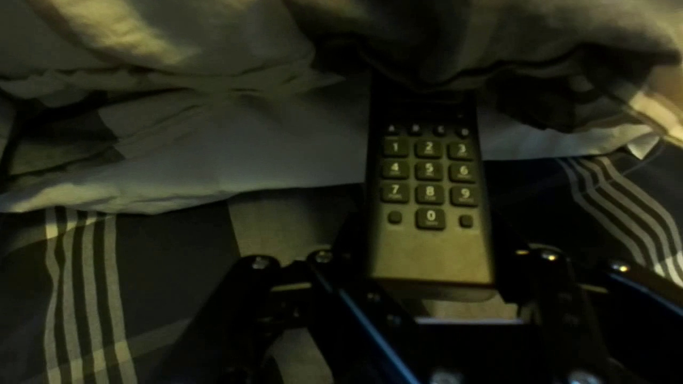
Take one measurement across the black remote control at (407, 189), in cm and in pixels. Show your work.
True size ≈ 4.2 cm
Edges: (366, 189), (485, 189)
Size in pixels = 485 - 366 = 119 px
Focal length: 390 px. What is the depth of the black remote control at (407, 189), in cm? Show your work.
Distance from the camera = focal length × true size / size in pixels = 390 × 4.2 / 119 = 13.8 cm
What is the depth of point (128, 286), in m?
0.20
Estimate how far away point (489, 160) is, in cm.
26.8
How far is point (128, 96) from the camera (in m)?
0.19
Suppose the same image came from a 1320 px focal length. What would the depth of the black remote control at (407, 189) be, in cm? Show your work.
Distance from the camera = focal length × true size / size in pixels = 1320 × 4.2 / 119 = 46.6 cm
